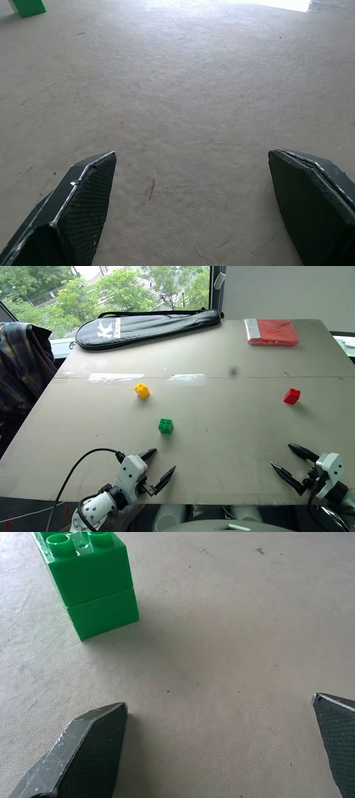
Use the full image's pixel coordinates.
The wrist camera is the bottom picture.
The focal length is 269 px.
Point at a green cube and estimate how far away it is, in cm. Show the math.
Pixel: (91, 581)
Endpoints: (50, 569), (125, 547)
Apparent span = sqrt((125 - 50)^2 + (569 - 547)^2) = 78 px
Actual span: about 3.0 cm
Depth = focal length * actual span / apparent span = 269 * 3.0 / 78 = 10.3 cm
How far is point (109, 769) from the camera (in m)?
0.079
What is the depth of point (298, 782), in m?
0.092
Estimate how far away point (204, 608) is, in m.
0.146
